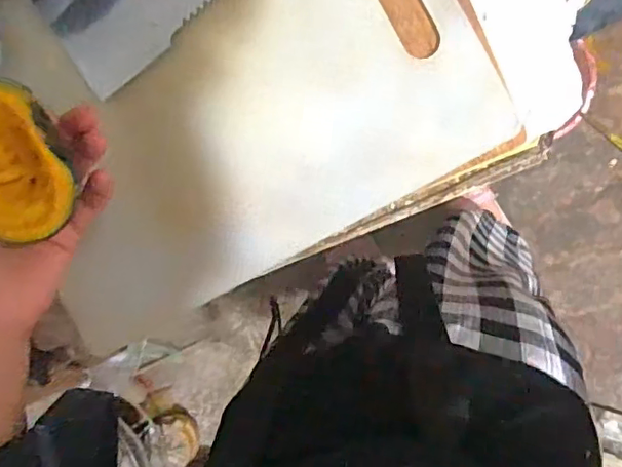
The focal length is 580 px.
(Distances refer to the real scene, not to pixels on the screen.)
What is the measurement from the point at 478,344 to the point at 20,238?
0.293 m

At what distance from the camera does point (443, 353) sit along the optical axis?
1.249 feet

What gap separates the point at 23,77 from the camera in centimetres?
42.4

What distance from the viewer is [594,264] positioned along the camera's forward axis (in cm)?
119.7

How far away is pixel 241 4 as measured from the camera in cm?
37.2

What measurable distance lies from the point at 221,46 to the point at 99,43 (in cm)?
9.0

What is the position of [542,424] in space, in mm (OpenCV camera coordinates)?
(144, 116, 357)

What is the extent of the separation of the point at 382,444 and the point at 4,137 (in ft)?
0.885

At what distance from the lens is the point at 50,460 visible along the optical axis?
0.331 m

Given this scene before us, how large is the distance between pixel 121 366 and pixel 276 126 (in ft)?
2.321

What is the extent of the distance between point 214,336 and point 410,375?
105.6cm

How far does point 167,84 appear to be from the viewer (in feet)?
1.313

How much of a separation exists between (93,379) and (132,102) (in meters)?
0.653

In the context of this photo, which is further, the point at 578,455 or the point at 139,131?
the point at 139,131

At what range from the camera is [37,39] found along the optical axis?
421 mm

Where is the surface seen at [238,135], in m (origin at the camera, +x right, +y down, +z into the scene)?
(-0.047, -0.068, 0.400)

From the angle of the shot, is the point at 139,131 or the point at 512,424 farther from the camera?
the point at 139,131

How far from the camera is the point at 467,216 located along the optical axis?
32.43 inches

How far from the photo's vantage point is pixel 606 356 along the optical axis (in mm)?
1198

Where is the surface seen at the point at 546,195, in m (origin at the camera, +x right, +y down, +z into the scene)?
(0.487, -0.079, 1.142)
